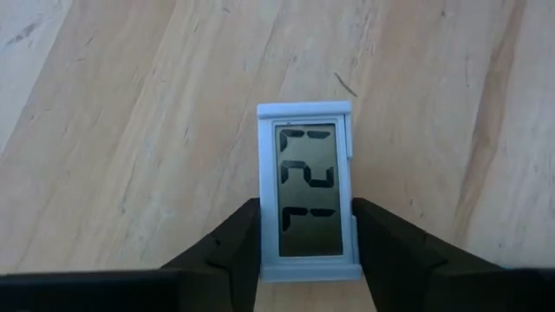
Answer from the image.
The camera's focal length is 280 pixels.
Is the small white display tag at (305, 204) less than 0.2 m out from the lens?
yes
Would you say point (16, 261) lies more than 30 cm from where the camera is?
no
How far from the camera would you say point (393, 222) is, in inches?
3.2 in
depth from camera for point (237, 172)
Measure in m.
0.108 m
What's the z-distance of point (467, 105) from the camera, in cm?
10.6 cm
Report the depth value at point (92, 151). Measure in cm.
11.2 cm
